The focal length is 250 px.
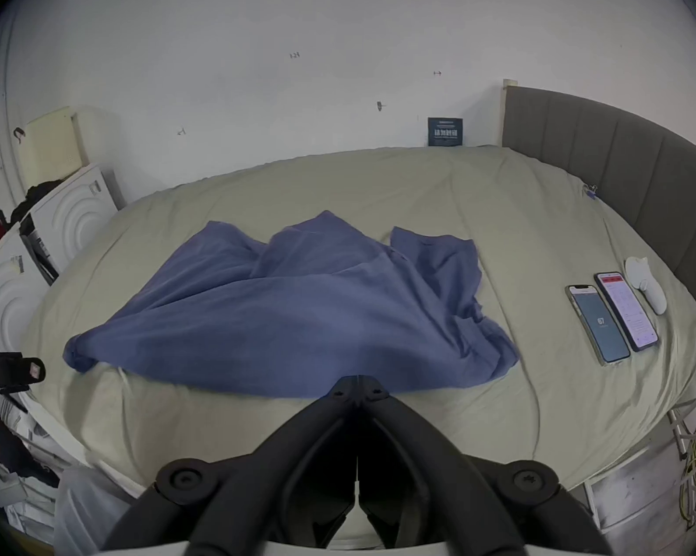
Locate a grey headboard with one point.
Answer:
(642, 174)

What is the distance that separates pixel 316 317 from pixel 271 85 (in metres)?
1.09

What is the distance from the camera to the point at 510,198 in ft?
1.61

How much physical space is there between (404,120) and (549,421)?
1.18 m

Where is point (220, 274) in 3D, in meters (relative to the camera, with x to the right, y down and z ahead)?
(-0.213, -0.006, 0.380)

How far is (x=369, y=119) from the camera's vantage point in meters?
0.97

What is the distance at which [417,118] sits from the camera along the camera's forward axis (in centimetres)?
95.5

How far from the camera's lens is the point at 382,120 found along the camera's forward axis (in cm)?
96.6

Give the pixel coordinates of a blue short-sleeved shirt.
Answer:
[302, 309]

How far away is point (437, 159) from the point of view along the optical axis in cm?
74.2

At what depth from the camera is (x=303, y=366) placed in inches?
10.16

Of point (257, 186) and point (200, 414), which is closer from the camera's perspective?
point (200, 414)

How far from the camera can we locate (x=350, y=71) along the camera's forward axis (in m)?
0.82

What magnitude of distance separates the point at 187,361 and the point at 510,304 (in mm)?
436

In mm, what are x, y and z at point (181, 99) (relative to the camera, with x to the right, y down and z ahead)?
(-829, -863, 824)

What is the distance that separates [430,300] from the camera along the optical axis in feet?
0.94

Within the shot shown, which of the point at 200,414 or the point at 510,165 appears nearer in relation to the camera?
the point at 200,414

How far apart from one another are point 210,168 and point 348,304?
1.21 metres

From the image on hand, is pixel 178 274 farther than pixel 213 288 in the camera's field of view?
Yes
